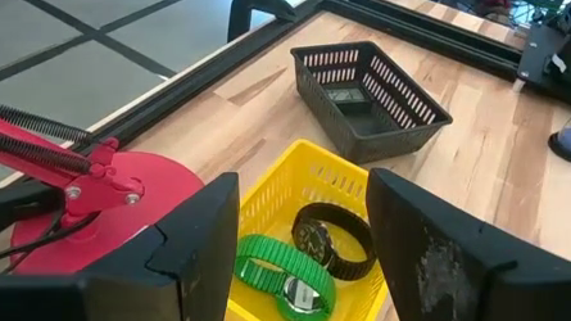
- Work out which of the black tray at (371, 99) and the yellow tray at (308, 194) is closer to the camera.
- The yellow tray
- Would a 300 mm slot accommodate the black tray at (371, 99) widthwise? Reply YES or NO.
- YES
